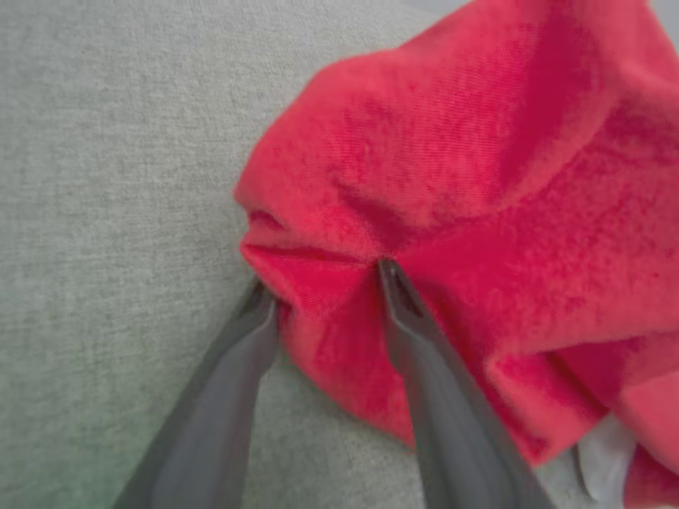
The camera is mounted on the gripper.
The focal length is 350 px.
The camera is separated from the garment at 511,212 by 87 mm.
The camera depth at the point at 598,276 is 80 mm.
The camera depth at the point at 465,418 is 63 mm.
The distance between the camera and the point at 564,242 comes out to 83 mm.
